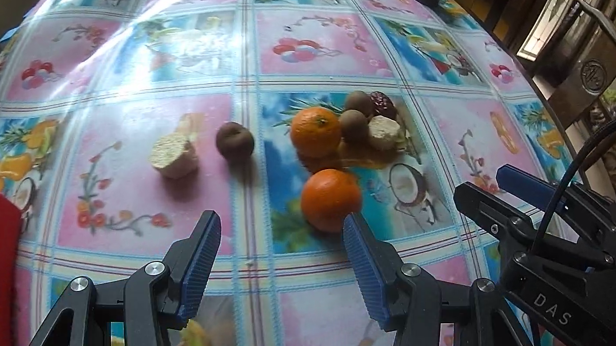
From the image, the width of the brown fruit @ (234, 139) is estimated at 0.026 meters.
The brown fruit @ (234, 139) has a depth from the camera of 0.159 meters.
